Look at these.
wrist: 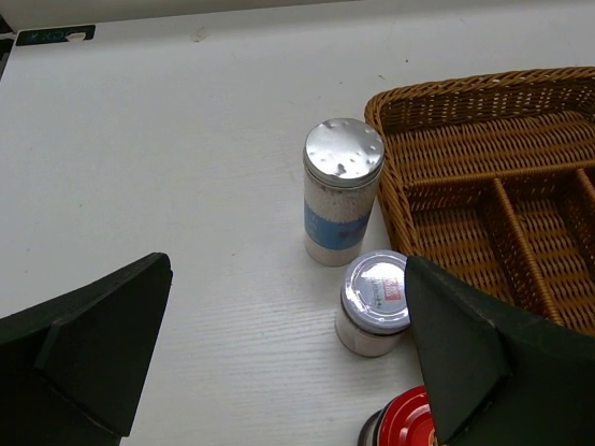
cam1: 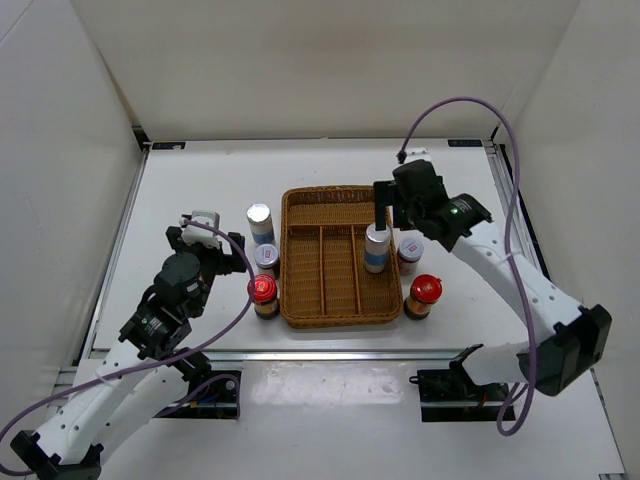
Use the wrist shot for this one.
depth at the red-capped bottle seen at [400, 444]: 9 inches
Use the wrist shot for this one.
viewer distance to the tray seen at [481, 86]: 18 inches
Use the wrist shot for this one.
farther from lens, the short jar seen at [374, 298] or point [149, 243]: Point [149, 243]
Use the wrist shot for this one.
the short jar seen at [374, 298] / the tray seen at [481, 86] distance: 12 inches
